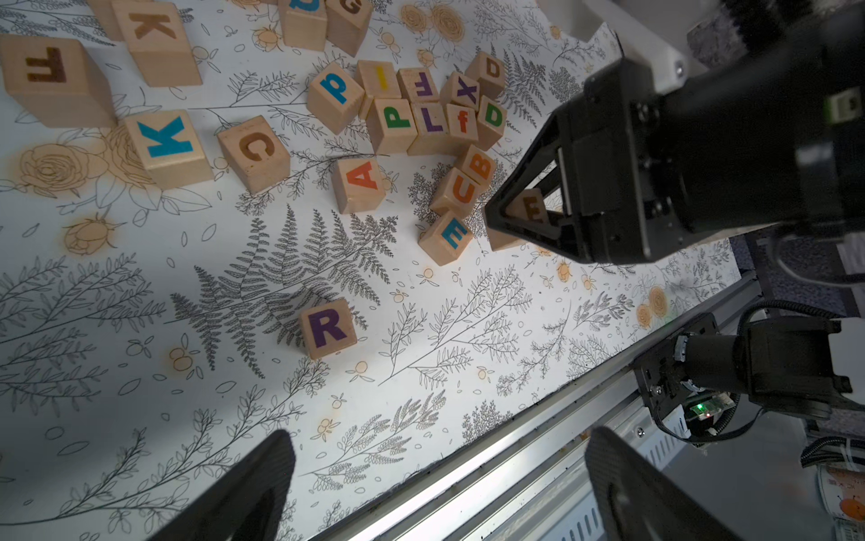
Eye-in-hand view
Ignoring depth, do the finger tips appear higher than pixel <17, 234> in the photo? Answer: No.
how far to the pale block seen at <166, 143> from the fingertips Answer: 20.5 centimeters.
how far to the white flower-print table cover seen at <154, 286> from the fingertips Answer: 19.3 centimeters.
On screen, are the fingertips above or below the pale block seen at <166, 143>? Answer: Below.
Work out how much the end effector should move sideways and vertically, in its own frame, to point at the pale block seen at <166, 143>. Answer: Left: 15.2 centimeters / up: 7.0 centimeters.
